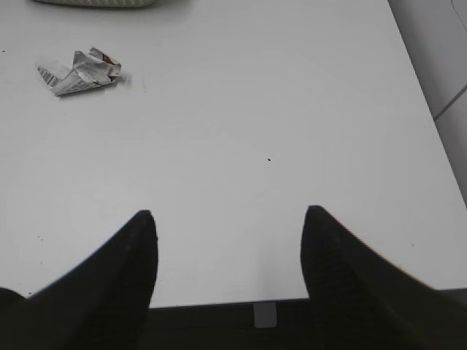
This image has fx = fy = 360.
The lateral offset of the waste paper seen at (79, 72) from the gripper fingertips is 15.2 centimeters left.
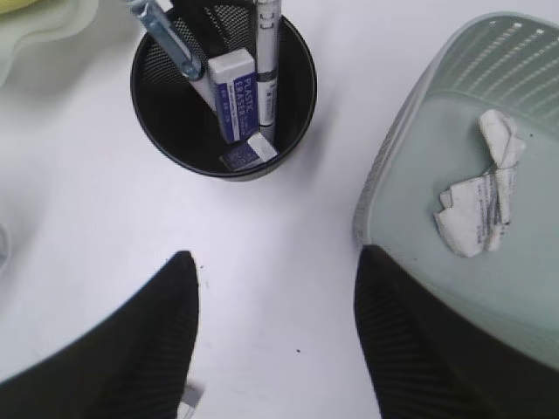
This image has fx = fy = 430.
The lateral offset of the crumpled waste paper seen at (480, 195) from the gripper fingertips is 13.3 centimeters right.
